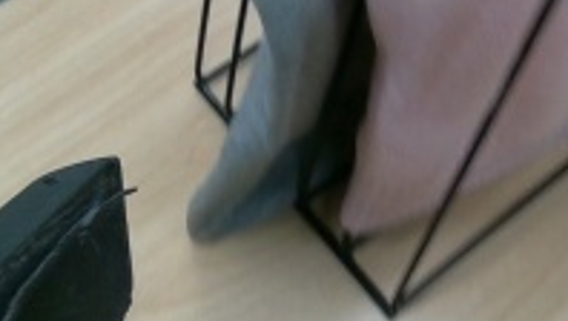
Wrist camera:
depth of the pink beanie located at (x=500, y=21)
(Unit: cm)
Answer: 15.9 centimetres
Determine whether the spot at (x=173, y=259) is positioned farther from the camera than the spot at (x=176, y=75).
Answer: no
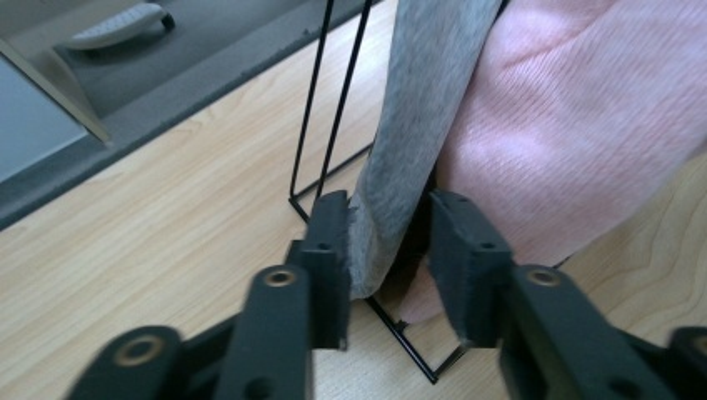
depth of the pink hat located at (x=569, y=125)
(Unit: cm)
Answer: 8.7 centimetres
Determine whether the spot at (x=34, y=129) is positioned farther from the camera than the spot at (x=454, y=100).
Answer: yes
